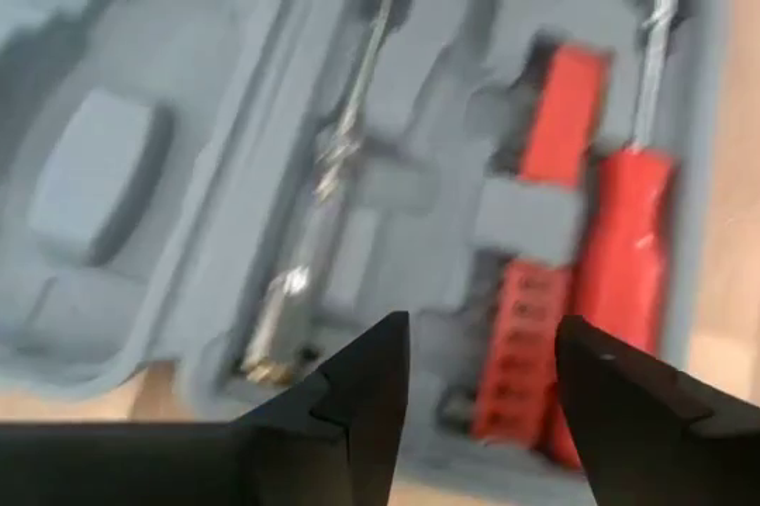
(1) Moving the red bit holder near <520, 338> toward the red-handled screwdriver near <632, 211>: up or down, as seen in the picture?
Solution: up
(2) Would you say the gripper sits to the left of the red bit holder near <520, 338>?
Solution: Yep
(3) Is the gripper positioned right of where the red-handled screwdriver near <632, 211> is?
Solution: Nope
(4) Moving forward 0.02 metres, would the gripper's fingertips go farther than the red-handled screwdriver near <632, 211>?
Solution: Nope
